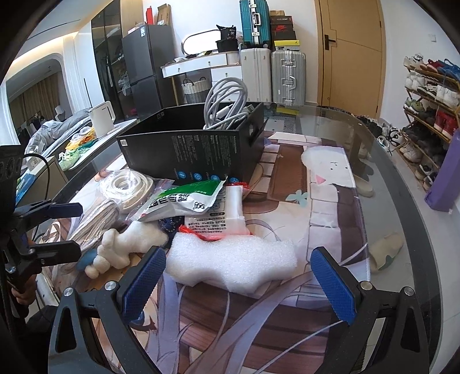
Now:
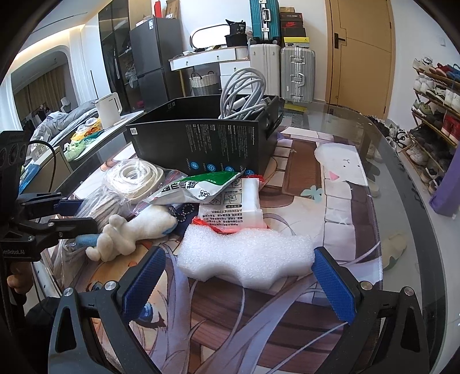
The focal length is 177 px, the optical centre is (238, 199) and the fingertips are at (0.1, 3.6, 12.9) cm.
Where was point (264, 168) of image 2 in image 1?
[250, 174]
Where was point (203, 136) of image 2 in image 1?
[188, 146]
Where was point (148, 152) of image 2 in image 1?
[138, 163]
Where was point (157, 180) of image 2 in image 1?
[148, 190]
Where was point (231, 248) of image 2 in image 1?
[215, 254]
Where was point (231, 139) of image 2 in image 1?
[215, 148]
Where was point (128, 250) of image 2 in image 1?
[122, 265]
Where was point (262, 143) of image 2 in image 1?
[245, 151]
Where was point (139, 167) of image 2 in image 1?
[130, 177]
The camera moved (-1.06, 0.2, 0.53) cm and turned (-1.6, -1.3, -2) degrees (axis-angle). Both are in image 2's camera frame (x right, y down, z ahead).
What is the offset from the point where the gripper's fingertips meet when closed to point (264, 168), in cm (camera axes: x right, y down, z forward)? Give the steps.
In image 1: (250, 174)
Lens distortion: small
Without the rotation = (250, 174) rotated by (1.6, 1.3, 2) degrees = (255, 169)
Disparity in x = 255 - 264 = -9 px, too small to triangulate
Depth: about 20.0 cm
Right of the camera = (x - centre x) * depth / focal length = (264 - 238) * 20.0 / 177 = 2.9 cm
Down from the camera = (y - centre y) * depth / focal length = (168 - 199) * 20.0 / 177 = -3.5 cm
From the fingertips = (right, down, depth) - fingertips = (2.9, -3.5, 20.0) - (0.1, 3.6, 12.9) = (2.8, -7.1, 7.1) cm
If I closed now, would that point be between the fingertips? no
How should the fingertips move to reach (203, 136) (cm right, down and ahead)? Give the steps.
In image 1: (188, 146)
Lens distortion: small
Without the rotation = (188, 146) rotated by (1.6, 1.3, 2) degrees = (194, 139)
Disparity in x = 194 - 203 = -9 px, too small to triangulate
Depth: about 16.3 cm
Right of the camera: about -3.5 cm
Down from the camera: about -6.2 cm
From the fingertips = (right, down, depth) - fingertips = (-3.5, -6.2, 16.3) - (0.1, 3.6, 12.9) = (-3.6, -9.8, 3.4) cm
If I closed now, would that point be between the fingertips? no
